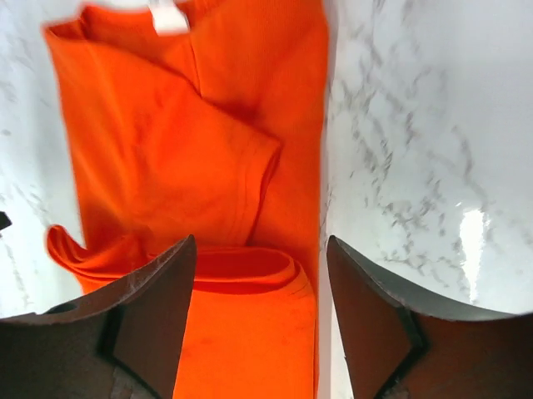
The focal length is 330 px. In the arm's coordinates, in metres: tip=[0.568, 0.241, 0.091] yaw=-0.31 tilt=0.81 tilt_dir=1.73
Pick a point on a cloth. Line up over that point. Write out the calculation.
Cloth: at (195, 126)
Spot straight below the gripper: (303, 218)
Error right in the image ≈ -0.075 m
Error up in the image ≈ 0.058 m
Image right, in the arm's axes = (cos(yaw), sin(yaw)) = (cos(-0.31), sin(-0.31)) = (0.952, -0.305)
Image up, in the arm's axes = (-sin(yaw), cos(yaw)) = (0.305, 0.952)
Move = error right × image right + error up × image up = -0.075 × (0.952, -0.305) + 0.058 × (0.305, 0.952) = (-0.054, 0.078) m
Target = tip + move = (0.568, 0.241) + (-0.054, 0.078) = (0.514, 0.319) m
Length of the move = √((-0.054)² + 0.078²) = 0.095 m
Already lined up (within 0.02 m)? 0.095 ≥ 0.02, so no
